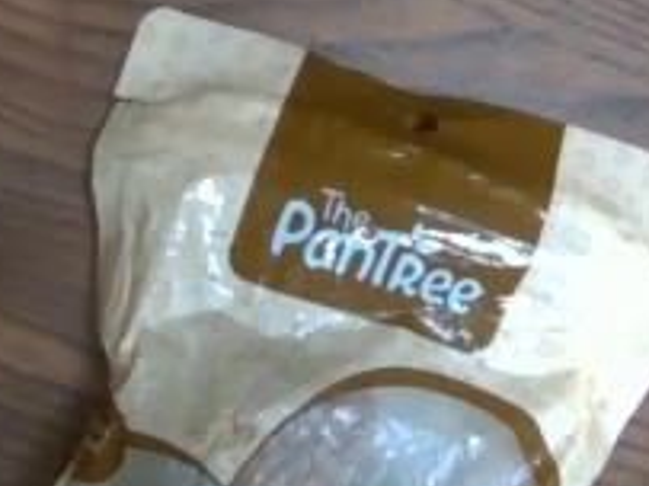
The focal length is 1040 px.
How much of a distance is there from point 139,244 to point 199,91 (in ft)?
0.142

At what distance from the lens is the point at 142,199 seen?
25.4 cm

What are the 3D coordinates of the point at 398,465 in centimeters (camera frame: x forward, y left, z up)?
(24.9, -1.7, -5.4)

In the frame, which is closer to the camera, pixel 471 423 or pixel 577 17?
pixel 471 423

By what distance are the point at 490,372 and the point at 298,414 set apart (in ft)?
0.165

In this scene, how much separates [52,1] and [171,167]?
0.059 meters

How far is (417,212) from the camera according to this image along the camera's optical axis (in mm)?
253

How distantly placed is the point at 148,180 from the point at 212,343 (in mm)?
44

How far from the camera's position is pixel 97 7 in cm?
27.1

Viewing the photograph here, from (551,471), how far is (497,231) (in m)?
0.062

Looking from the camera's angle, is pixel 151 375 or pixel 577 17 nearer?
pixel 151 375

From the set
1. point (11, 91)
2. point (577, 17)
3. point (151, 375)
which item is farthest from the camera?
point (577, 17)

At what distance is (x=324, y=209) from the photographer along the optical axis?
250 millimetres

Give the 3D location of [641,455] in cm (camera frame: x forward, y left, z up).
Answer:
(29.3, -8.8, -6.0)

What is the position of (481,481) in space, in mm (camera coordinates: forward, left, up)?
(255, -38, -59)

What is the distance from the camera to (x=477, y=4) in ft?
0.936

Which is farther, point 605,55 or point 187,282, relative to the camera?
point 605,55

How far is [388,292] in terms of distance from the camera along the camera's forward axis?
25.2 cm

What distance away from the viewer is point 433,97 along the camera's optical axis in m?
0.279

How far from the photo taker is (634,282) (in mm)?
264

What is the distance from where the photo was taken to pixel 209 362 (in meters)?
0.242

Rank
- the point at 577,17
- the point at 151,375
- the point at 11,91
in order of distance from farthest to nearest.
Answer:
the point at 577,17, the point at 11,91, the point at 151,375

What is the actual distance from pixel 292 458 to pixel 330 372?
0.022 metres
